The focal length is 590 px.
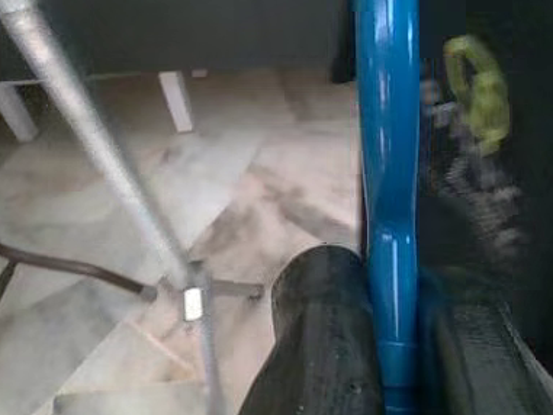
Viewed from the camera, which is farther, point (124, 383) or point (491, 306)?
point (124, 383)

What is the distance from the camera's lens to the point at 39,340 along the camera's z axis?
3.625 ft

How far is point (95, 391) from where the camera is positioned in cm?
101.0

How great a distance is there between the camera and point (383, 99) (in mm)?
83

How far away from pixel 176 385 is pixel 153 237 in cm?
44.1

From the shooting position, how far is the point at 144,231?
635 mm

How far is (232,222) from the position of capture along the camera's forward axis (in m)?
1.255

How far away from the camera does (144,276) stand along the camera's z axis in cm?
118.1

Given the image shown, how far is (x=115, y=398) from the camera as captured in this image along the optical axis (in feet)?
3.266

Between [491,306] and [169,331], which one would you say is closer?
[491,306]

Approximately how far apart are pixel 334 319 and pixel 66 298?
3.886ft

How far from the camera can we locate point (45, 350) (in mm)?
1087

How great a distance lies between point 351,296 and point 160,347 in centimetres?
103.1

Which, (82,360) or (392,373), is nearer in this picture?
(392,373)

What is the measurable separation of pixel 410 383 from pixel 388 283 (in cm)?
1.4

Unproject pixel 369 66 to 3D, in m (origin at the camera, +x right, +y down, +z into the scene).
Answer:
(0.014, -0.021, 0.085)

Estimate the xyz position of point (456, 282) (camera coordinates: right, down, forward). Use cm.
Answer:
(2.4, 1.0, 7.7)

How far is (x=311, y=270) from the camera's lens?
8.3cm

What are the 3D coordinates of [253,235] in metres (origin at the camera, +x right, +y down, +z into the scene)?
(-0.046, 0.060, 1.220)

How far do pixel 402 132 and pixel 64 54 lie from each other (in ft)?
1.409
